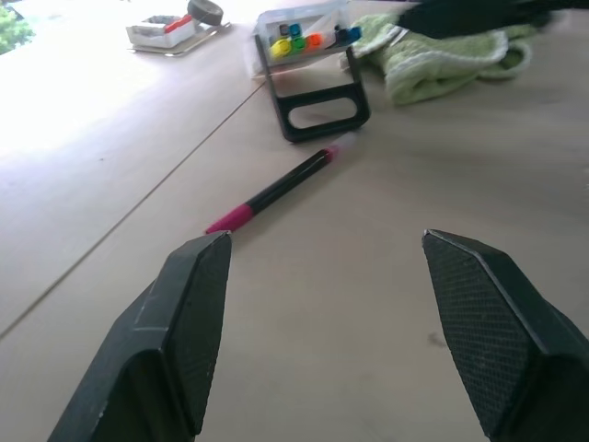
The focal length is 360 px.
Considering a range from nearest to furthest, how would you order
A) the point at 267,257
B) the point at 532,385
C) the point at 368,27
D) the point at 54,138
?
the point at 532,385 → the point at 267,257 → the point at 54,138 → the point at 368,27

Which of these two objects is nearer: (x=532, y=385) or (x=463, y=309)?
(x=532, y=385)

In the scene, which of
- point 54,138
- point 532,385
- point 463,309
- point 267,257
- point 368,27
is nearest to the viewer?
point 532,385

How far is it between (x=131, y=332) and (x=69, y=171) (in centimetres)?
27.8

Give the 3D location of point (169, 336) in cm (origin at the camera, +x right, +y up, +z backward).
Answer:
(-2.0, -1.9, -5.9)

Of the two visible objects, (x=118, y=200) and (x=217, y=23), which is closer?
(x=118, y=200)

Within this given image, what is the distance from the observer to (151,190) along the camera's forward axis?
10.45 inches

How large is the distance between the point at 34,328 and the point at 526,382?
217 mm

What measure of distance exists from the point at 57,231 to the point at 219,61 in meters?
0.29

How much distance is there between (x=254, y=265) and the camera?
0.21 meters

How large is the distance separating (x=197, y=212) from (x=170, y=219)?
0.02 m

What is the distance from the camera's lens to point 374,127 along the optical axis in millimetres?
315

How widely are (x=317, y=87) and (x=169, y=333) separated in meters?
0.35

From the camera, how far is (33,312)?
194mm

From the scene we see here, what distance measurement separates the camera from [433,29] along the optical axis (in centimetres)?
22.1

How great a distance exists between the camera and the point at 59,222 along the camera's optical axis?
245mm

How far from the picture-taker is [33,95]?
386mm

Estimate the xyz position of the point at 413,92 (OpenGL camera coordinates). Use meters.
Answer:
(0.112, 0.120, -0.333)

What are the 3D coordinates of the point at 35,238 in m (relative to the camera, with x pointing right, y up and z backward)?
(-0.168, -0.010, -0.235)

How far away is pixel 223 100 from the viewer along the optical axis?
0.36 m

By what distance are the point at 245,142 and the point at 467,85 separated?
23.2 cm

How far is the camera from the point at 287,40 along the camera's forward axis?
277 millimetres

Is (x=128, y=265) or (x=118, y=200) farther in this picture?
(x=118, y=200)
